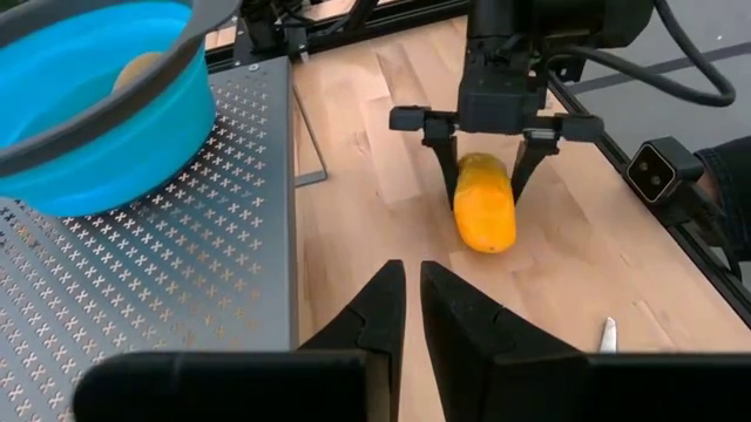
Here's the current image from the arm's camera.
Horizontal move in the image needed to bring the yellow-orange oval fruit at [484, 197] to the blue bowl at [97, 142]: left.
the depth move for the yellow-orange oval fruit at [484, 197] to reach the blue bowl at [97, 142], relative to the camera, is closer
